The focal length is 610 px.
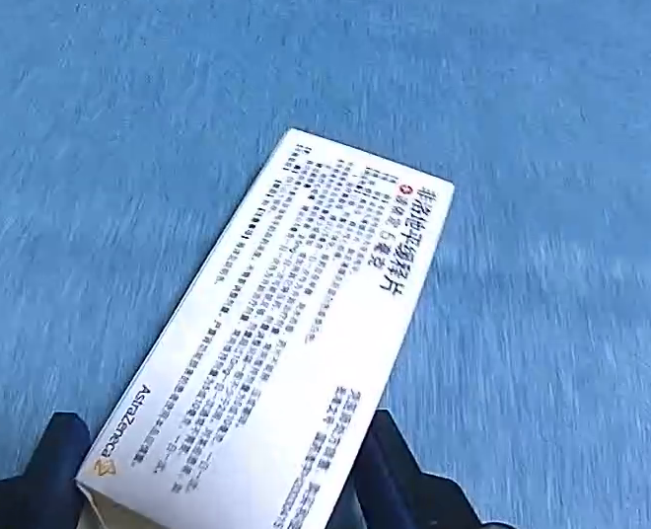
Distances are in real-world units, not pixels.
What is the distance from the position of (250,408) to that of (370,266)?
40mm

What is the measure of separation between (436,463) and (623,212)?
10.7 centimetres

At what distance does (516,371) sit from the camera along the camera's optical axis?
0.15m

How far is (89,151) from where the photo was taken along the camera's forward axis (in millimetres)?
166

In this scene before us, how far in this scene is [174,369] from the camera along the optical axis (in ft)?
0.36

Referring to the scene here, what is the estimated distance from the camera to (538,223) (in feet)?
0.58

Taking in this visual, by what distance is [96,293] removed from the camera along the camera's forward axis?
14.7cm

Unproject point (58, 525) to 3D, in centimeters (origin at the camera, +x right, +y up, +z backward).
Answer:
(-4.2, -4.3, -8.5)

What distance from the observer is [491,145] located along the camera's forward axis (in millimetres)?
188

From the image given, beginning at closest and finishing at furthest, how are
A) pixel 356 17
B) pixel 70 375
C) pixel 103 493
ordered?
pixel 103 493
pixel 70 375
pixel 356 17

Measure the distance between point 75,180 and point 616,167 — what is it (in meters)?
0.18

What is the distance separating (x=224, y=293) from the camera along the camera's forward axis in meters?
0.12

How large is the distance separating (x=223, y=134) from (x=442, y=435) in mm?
105

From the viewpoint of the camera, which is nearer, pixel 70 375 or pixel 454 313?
pixel 70 375

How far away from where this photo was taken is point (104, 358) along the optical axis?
0.456 ft

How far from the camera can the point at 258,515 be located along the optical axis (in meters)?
0.10

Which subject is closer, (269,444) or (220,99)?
(269,444)

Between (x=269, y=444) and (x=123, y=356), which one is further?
(x=123, y=356)

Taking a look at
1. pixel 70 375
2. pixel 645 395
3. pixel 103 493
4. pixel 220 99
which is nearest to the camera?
pixel 103 493

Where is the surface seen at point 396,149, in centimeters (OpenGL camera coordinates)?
(2.2, 3.5, -18.1)

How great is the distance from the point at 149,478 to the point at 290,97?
0.418 feet

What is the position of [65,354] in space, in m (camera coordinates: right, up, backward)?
(-0.063, -0.022, -0.138)

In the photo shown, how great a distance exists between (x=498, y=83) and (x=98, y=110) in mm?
136
